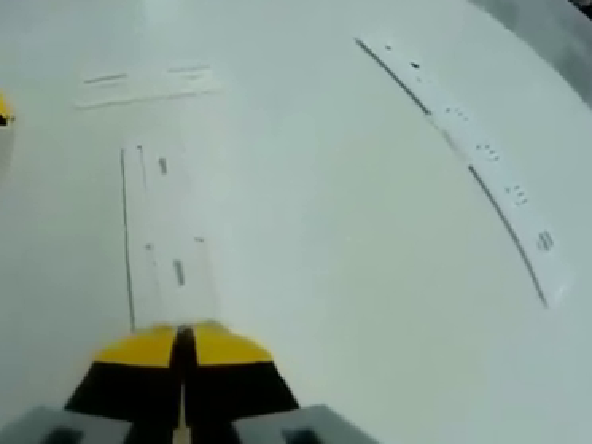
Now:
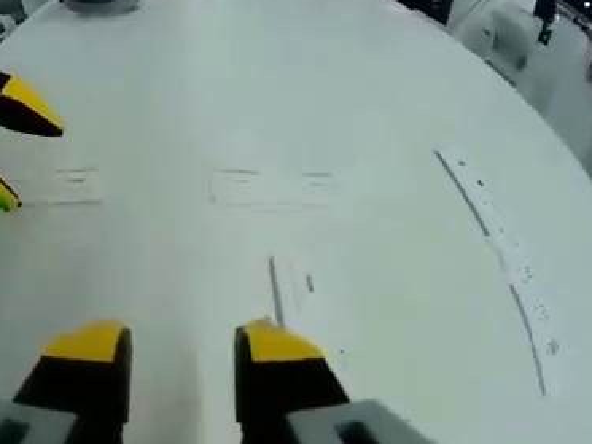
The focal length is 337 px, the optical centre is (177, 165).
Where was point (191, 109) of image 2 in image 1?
[77, 38]
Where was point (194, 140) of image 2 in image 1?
[72, 62]
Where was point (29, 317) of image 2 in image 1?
out of view
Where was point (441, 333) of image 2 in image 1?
[365, 219]
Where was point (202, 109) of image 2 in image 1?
[87, 36]
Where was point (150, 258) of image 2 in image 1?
[7, 164]
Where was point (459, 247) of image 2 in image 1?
[386, 125]
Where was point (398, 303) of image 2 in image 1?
[294, 183]
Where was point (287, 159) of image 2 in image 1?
[164, 61]
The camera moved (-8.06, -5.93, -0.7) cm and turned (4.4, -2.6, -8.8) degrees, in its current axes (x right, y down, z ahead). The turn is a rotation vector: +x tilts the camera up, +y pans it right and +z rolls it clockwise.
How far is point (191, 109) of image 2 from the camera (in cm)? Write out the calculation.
Same point in image 1: (77, 38)
Lens distortion: too large to triangulate
Depth ≈ 32.6 cm
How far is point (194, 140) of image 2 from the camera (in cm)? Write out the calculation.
Same point in image 1: (72, 62)
Lens distortion: too large to triangulate
Depth ≈ 29.0 cm
